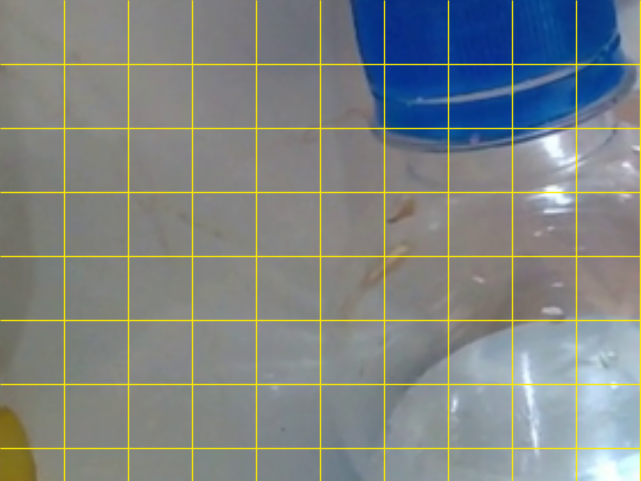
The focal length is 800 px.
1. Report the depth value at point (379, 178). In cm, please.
12.3 centimeters
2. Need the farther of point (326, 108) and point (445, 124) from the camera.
point (326, 108)
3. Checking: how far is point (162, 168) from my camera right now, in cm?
10.3 centimeters
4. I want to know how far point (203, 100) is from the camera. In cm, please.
10.4 centimeters
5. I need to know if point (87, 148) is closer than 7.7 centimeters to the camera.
nope
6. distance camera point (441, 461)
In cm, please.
9.0 centimeters
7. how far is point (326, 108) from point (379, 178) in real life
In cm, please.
1.5 centimeters
